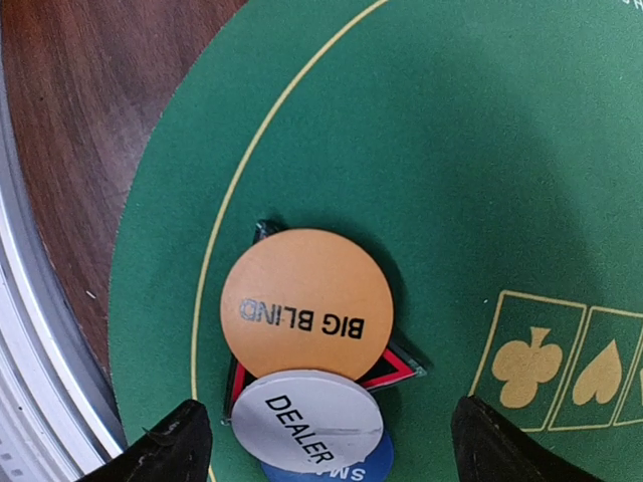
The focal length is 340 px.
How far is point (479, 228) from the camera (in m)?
0.103
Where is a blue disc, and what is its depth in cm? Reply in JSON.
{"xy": [376, 467], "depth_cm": 10.2}
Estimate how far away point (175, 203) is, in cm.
10.4
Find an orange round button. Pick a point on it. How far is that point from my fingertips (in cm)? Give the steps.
Where the fingertips would meet: pixel (331, 421), depth ≈ 9.2 cm
Orange round button: pixel (306, 300), depth ≈ 9.1 cm
Ahead = object depth - fingertip depth = 9.1 - 9.2 = -0.1 cm
Right of the fingertips ≈ -0.7 cm
Down from the fingertips ≈ -3.8 cm
Distance = √(ahead² + right² + down²) = √((-0.1)² + (-0.7)² + (-3.8)²) = 3.9 cm
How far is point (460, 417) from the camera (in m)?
0.086
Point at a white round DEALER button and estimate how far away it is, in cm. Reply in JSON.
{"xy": [302, 421], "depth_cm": 9.1}
